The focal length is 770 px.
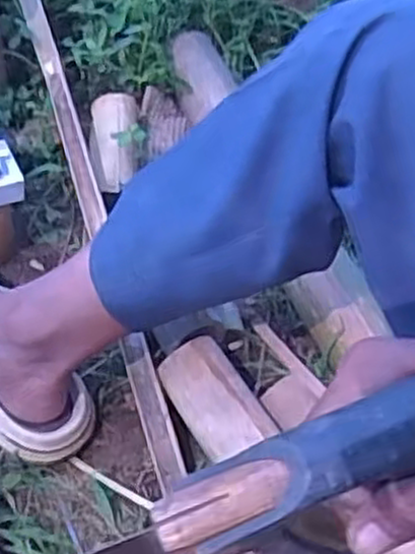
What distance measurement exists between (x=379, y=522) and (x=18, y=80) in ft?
2.384

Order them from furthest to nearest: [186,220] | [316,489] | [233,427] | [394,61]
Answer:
[233,427] > [186,220] > [394,61] > [316,489]

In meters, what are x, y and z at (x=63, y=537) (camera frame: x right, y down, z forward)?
(-0.119, 0.213, 0.631)

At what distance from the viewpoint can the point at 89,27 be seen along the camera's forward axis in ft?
3.078

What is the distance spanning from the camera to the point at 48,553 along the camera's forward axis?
2.012ft

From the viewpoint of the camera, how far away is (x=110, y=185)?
32.47 inches

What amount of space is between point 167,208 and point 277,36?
0.523m

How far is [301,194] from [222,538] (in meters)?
0.258

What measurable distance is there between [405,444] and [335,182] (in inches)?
9.04

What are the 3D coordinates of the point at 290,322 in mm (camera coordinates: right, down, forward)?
(85, 47, 813)

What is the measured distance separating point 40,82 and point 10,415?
42.8 cm

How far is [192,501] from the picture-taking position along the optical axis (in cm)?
30.3

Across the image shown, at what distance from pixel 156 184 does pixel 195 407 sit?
0.679 ft

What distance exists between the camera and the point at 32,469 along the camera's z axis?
662 mm

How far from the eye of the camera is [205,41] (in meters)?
0.955

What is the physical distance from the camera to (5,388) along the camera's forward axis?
64.5 cm

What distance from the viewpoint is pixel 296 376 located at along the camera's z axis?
27.88 inches

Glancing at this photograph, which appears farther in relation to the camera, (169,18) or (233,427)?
(169,18)

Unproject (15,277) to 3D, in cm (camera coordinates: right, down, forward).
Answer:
(-20.5, 0.0, 81.0)

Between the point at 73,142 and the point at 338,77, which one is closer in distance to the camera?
the point at 338,77

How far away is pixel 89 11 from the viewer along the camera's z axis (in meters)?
0.950

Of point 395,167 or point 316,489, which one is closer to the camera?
point 316,489

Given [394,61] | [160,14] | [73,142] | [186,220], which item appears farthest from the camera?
[160,14]
